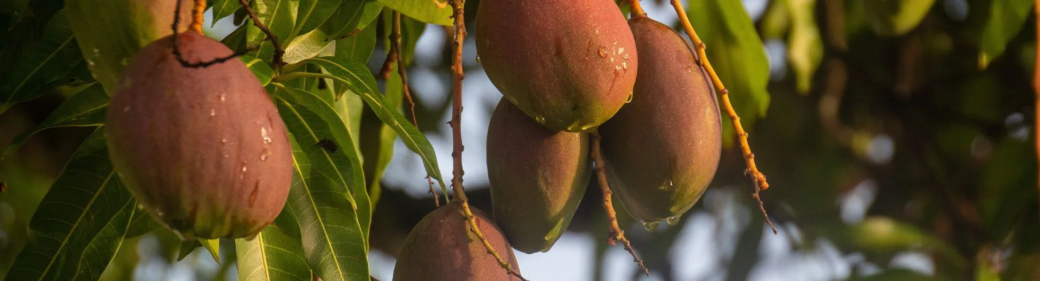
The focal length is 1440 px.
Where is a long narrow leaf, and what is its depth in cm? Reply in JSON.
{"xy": [378, 105], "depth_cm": 80.6}
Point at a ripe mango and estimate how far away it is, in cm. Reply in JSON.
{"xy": [662, 129], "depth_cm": 78.5}
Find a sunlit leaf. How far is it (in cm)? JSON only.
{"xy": [320, 157], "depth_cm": 80.7}
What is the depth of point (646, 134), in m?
0.786
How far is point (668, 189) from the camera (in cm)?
79.4
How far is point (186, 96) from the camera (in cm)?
60.3
